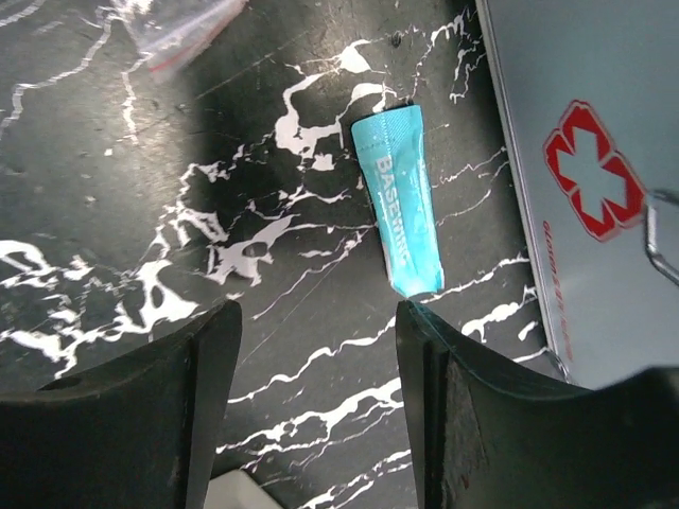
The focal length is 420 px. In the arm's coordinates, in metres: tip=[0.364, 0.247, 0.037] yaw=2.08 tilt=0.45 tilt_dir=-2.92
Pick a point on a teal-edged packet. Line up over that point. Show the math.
Teal-edged packet: pixel (389, 137)
Spot straight below the gripper: (312, 278)
Error right in the picture: about 0.028 m
Error up in the picture: about 0.056 m
Picture right, in the arm's axes = (cos(yaw), sin(yaw)) = (cos(2.08), sin(2.08)) = (-0.487, 0.873)
Picture up, in the arm's axes = (-sin(yaw), cos(yaw)) = (-0.873, -0.487)
Move = error right * picture right + error up * picture up = 0.028 * (-0.487, 0.873) + 0.056 * (-0.873, -0.487) = (-0.063, -0.003) m
Target = tip + move = (0.364, 0.247) + (-0.063, -0.003) = (0.301, 0.244) m
Distance to move = sqrt((-0.063)^2 + (-0.003)^2) = 0.063 m
Lined up before the move (within 0.02 m)? 0.063 >= 0.02, so no
